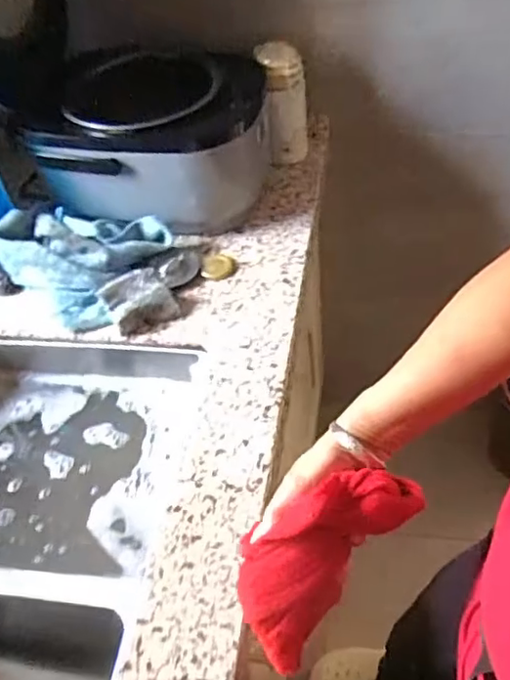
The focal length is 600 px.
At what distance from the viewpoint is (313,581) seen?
452 millimetres

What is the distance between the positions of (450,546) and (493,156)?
915 millimetres

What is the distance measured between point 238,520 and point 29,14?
0.758 m

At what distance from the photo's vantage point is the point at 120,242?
0.862 metres

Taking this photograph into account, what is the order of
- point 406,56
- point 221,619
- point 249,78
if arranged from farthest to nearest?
point 406,56, point 249,78, point 221,619

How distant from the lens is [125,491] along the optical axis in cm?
74.3

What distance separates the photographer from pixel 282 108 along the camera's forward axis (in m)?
0.991

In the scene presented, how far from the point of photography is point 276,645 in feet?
1.472

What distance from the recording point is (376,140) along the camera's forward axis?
1186mm

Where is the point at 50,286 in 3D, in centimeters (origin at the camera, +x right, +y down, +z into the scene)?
(-28.6, -7.3, 86.7)

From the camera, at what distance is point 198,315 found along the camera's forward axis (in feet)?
2.725

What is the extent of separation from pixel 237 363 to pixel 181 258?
0.218m

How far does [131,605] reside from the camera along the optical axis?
60.2 centimetres

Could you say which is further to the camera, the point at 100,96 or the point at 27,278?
the point at 100,96

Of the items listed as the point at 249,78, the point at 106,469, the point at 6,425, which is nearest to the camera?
the point at 106,469

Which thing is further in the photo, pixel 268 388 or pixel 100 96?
pixel 100 96

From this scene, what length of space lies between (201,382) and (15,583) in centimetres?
30.3

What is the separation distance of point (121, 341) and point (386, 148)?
0.704m

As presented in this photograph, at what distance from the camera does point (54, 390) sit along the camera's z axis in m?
0.882

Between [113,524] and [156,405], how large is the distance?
0.182 metres

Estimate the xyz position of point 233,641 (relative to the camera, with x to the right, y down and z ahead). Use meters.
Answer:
(-0.020, 0.275, 0.529)

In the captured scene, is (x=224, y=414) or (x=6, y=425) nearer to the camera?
(x=224, y=414)

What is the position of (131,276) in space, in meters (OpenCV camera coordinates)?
(-0.172, -0.087, 0.859)
